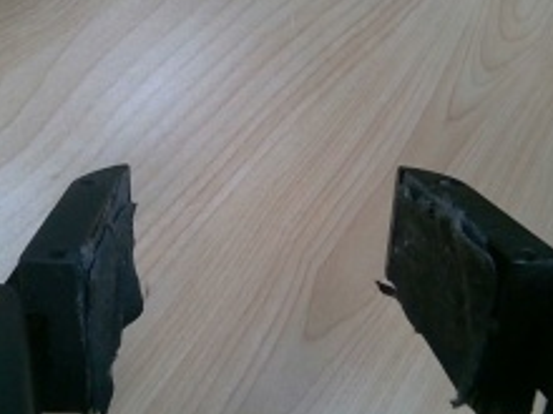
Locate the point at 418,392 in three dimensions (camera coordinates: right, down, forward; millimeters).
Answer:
(48, 64, 196)

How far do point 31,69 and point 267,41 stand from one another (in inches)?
3.72

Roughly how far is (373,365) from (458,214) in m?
0.118

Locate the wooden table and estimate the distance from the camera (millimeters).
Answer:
(54, 51), 176 millimeters

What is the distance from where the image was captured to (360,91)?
0.773 feet

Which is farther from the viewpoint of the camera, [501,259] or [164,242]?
[164,242]

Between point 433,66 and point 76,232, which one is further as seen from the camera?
point 433,66

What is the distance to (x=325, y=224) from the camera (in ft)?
0.665

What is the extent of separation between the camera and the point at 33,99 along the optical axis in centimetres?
16.7

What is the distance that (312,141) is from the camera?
214 millimetres

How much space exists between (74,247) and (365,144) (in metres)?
0.169

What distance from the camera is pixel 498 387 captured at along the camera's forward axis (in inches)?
3.15

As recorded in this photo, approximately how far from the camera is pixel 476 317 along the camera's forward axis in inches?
3.15

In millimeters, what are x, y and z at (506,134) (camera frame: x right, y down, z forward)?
(106, -34, 270)

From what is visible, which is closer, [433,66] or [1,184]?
[1,184]

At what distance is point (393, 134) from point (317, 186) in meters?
0.049

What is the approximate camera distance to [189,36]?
0.670ft

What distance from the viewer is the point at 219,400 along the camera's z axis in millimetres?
162
